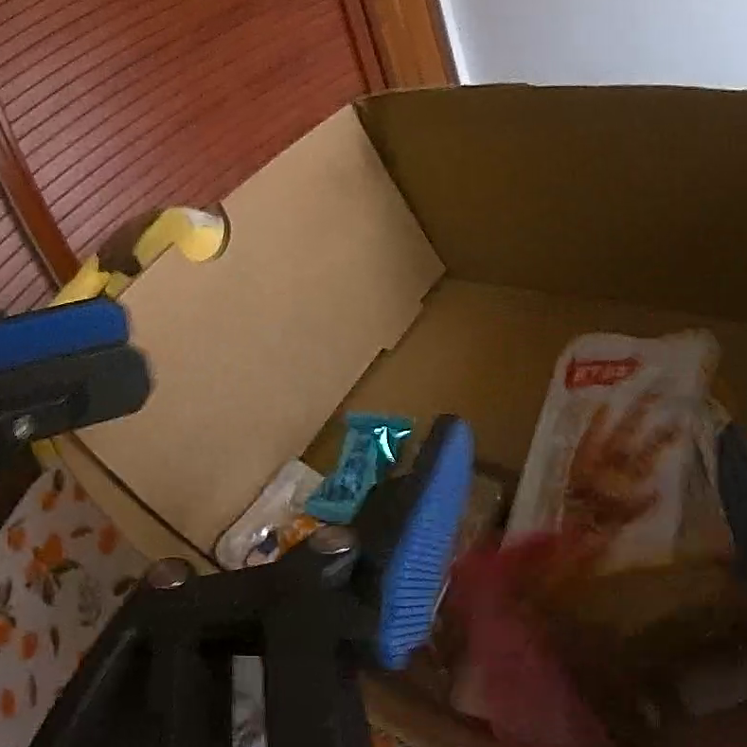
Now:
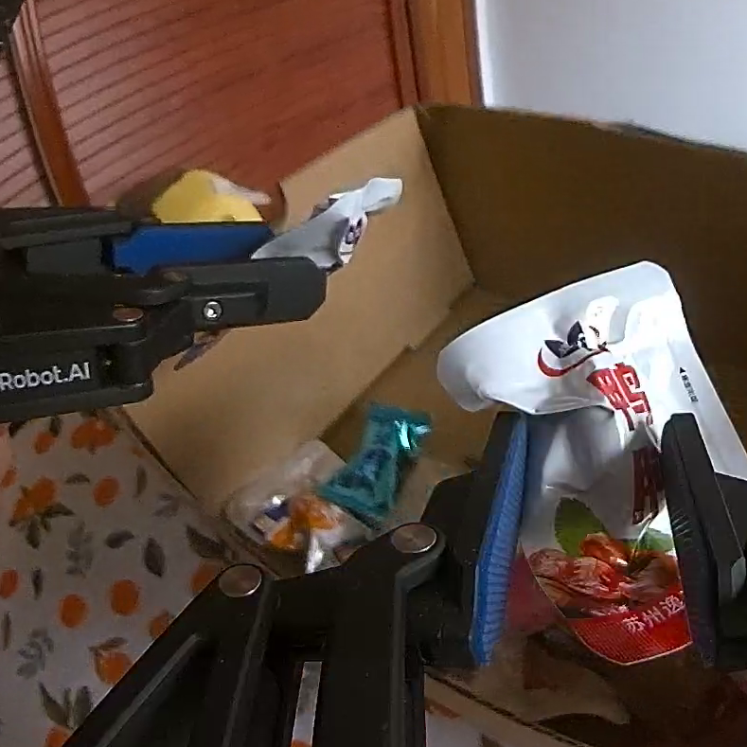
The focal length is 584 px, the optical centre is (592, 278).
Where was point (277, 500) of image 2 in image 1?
[265, 532]
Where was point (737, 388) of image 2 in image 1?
[730, 343]
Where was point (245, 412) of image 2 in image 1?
[221, 440]
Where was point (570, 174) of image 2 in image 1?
[517, 142]
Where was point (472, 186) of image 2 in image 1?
[424, 172]
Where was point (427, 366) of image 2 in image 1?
[404, 366]
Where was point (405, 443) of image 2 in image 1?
[385, 449]
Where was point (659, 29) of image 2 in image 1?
out of view
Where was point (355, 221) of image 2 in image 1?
moved
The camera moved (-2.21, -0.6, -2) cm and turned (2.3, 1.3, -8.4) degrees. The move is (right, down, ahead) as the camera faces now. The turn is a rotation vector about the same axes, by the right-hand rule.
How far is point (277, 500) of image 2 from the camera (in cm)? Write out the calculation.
In image 1: (265, 532)
Lens distortion: too large to triangulate
Depth ≈ 22.8 cm
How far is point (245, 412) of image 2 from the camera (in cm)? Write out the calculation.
In image 1: (221, 440)
Lens distortion: too large to triangulate
Depth ≈ 23.4 cm
